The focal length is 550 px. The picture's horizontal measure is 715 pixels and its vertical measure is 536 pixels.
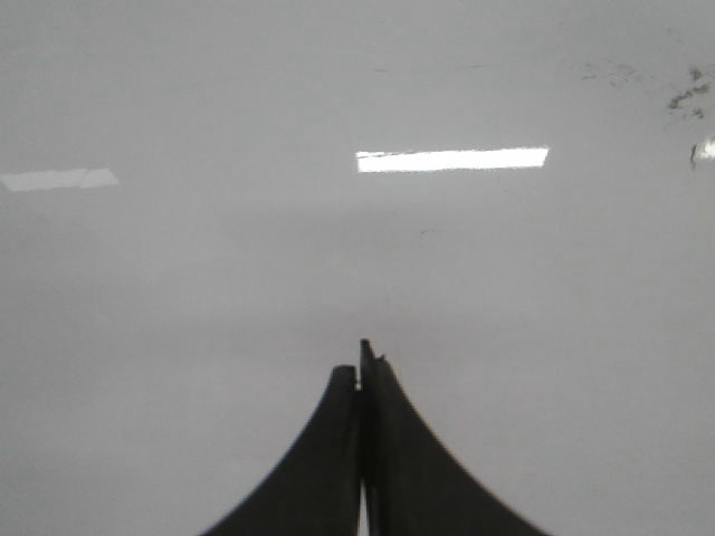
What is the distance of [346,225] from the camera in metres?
0.347

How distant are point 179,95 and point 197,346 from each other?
164 millimetres

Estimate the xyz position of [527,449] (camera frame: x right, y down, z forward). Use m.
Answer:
(0.104, 0.117, 0.334)

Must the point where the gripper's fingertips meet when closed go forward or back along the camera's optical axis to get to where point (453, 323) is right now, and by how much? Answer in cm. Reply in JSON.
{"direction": "forward", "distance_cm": 22.3}

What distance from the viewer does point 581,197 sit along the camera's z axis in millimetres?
330

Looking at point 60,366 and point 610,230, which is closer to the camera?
point 610,230

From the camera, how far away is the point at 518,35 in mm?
333

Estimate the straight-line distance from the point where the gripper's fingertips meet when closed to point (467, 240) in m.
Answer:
0.235

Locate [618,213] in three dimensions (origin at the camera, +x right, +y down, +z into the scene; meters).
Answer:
(0.156, -0.024, 0.328)

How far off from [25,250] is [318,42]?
0.243m

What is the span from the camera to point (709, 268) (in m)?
0.323

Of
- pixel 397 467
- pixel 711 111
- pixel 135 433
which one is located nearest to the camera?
pixel 397 467

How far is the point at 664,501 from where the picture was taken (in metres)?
0.325

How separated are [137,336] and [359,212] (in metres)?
0.170

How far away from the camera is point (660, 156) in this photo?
325 mm

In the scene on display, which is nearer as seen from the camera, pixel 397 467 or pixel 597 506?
pixel 397 467

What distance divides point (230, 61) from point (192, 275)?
0.458 ft

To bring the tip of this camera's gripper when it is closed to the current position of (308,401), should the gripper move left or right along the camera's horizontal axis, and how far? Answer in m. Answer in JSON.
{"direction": "left", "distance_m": 0.032}

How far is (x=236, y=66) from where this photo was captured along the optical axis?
1.160 ft

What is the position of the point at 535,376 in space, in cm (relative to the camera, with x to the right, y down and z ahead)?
(10.9, 7.3, 33.3)

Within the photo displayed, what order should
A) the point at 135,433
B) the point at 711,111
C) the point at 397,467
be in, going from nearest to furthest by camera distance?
the point at 397,467, the point at 711,111, the point at 135,433

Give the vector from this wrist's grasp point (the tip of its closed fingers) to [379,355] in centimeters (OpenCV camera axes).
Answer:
(1.3, 3.1, 22.9)

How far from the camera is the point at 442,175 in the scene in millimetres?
340

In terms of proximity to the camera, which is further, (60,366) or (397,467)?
(60,366)

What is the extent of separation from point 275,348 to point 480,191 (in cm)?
16.3

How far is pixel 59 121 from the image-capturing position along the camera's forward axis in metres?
0.369

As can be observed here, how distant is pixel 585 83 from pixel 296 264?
0.677 ft
